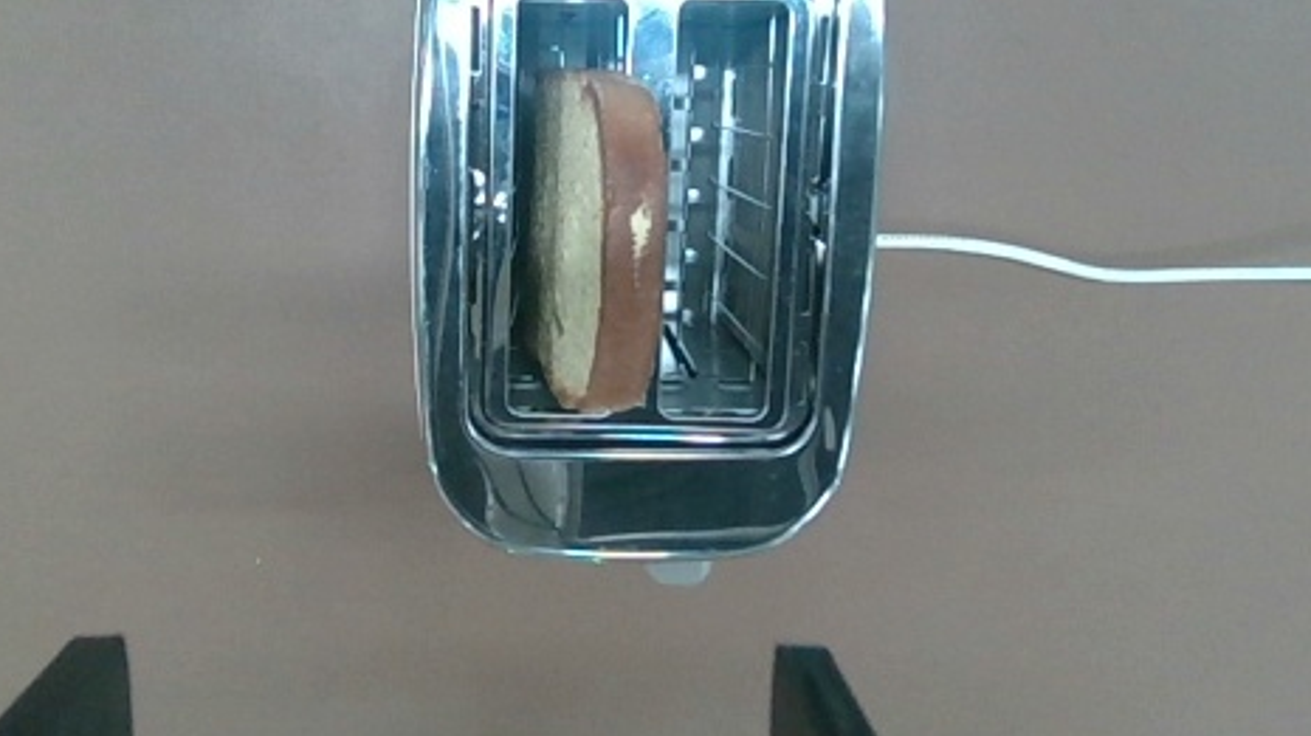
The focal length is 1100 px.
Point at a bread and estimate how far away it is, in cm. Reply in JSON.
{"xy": [599, 133], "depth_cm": 31.1}
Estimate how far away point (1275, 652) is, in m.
0.58
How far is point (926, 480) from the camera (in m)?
0.57
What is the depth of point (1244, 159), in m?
0.54
